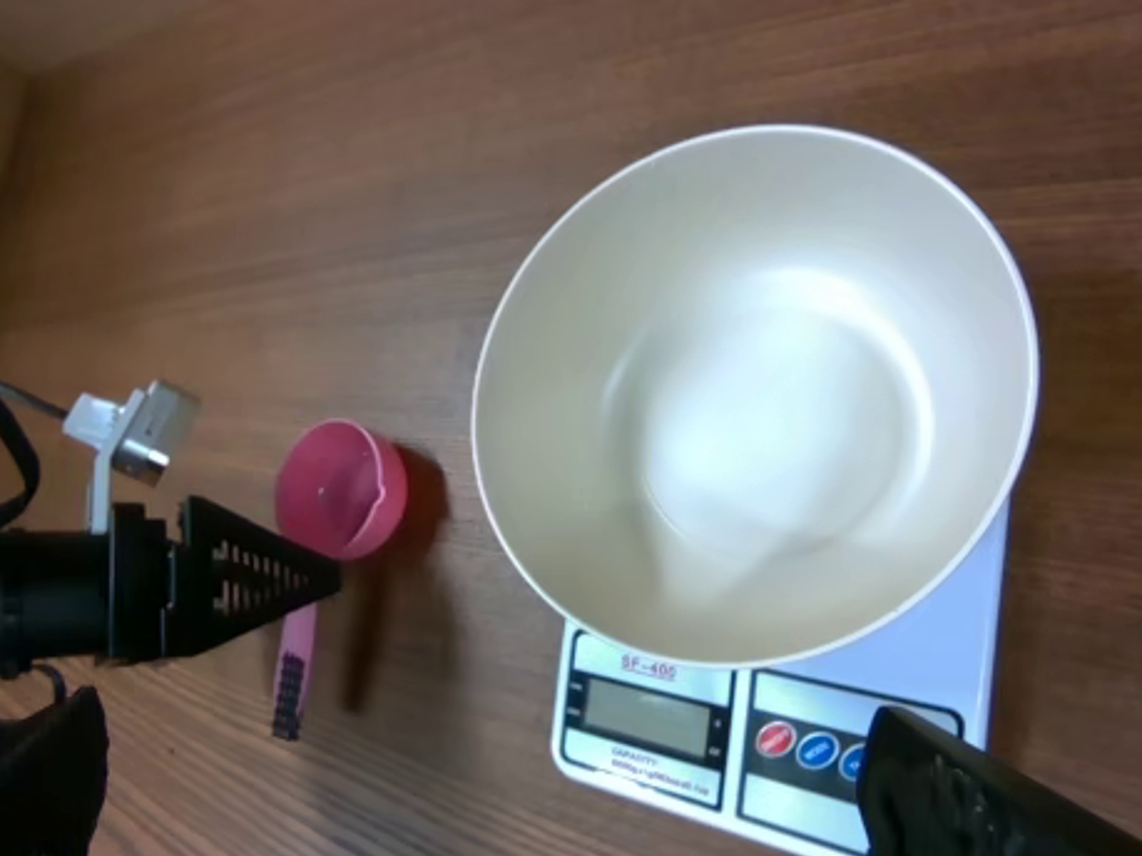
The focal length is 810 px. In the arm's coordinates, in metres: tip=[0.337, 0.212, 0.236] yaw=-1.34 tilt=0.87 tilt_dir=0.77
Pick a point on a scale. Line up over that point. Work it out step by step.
Scale: at (789, 732)
Spot straight below the gripper: (825, 702)
Offset right in the picture ≈ -0.014 m
Offset up in the picture ≈ -0.010 m
Picture right, in the arm's axes = (cos(yaw), sin(yaw)) = (cos(-1.34), sin(-1.34)) = (0.229, -0.973)
Picture up, in the arm's axes = (-sin(yaw), cos(yaw)) = (0.973, 0.229)
Move = offset right × picture right + offset up × picture up = -0.014 × (0.229, -0.973) + (-0.010) × (0.973, 0.229) = (-0.013, 0.011) m
New position = tip + move = (0.337, 0.212) + (-0.013, 0.011) = (0.324, 0.223) m
Distance to move = √((-0.013)² + 0.011²) = 0.017 m
Lined up to begin with (within 0.02 m)? 0.017 < 0.02, so yes
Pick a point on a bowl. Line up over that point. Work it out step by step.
Bowl: at (755, 396)
Spot straight below the gripper: (825, 702)
Offset right in the picture ≈ -0.011 m
Offset up in the picture ≈ 0.110 m
Picture right, in the arm's axes = (cos(yaw), sin(yaw)) = (cos(-1.34), sin(-1.34)) = (0.229, -0.973)
Picture up, in the arm's axes = (-sin(yaw), cos(yaw)) = (0.973, 0.229)
Move = offset right × picture right + offset up × picture up = -0.011 × (0.229, -0.973) + 0.110 × (0.973, 0.229) = (0.105, 0.036) m
New position = tip + move = (0.337, 0.212) + (0.105, 0.036) = (0.442, 0.248) m
Distance to move = √(0.105² + 0.036²) = 0.111 m
Lined up to begin with (within 0.02 m)? 0.111 ≥ 0.02, so no
